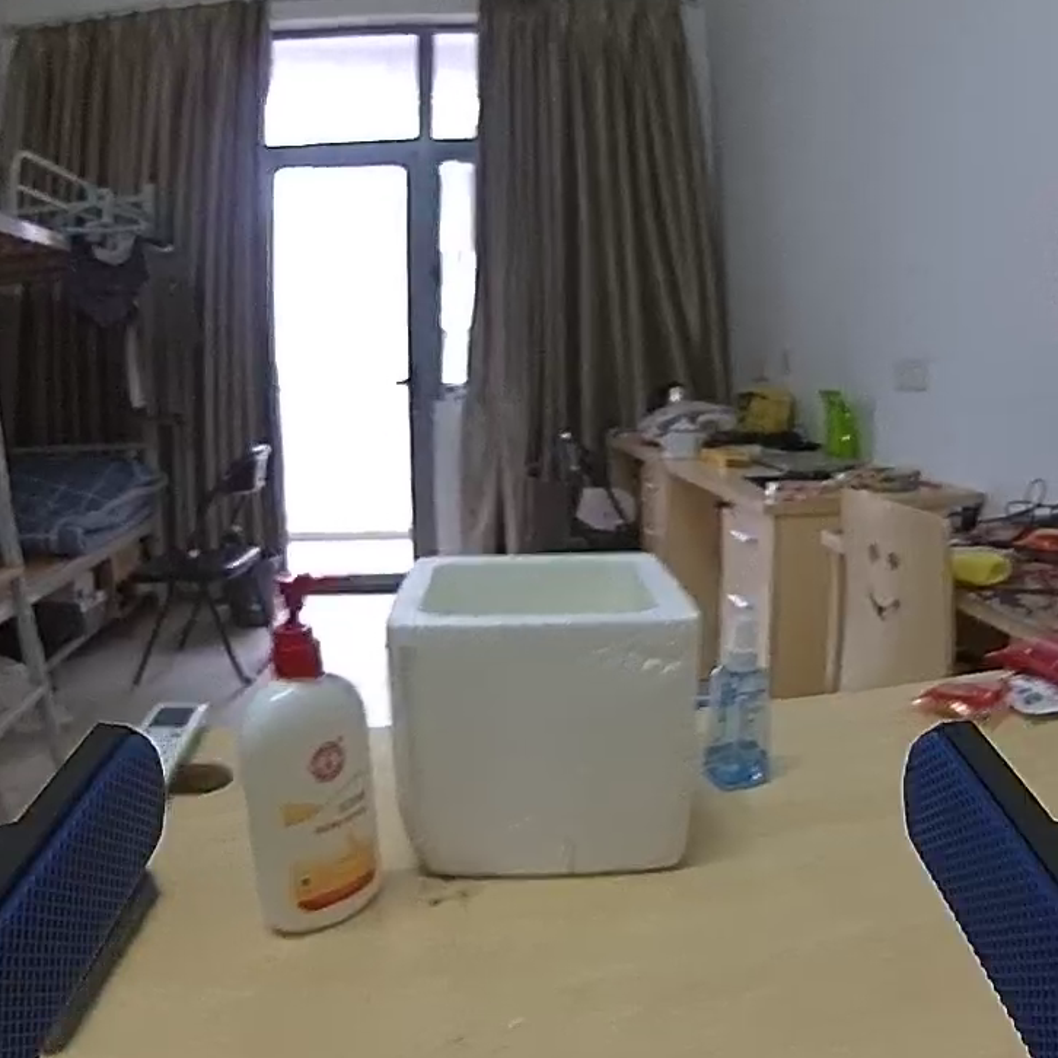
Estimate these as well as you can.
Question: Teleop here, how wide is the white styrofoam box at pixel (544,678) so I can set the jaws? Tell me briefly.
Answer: Just about 6.5 inches.

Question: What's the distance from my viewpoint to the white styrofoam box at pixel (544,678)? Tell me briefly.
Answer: 18.5 inches or so.

